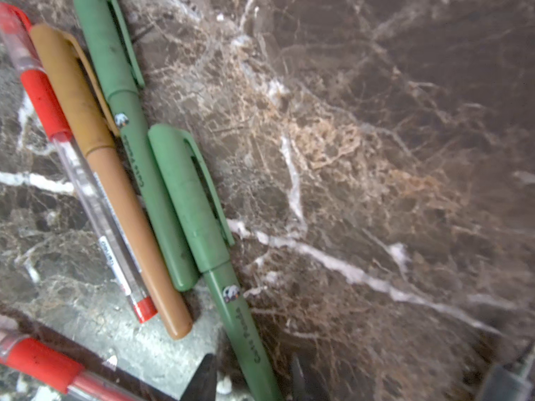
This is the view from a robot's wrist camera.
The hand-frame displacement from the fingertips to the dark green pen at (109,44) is 64 mm left, 102 mm up and 54 mm forward.
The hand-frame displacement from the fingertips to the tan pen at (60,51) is 87 mm left, 100 mm up and 56 mm forward.
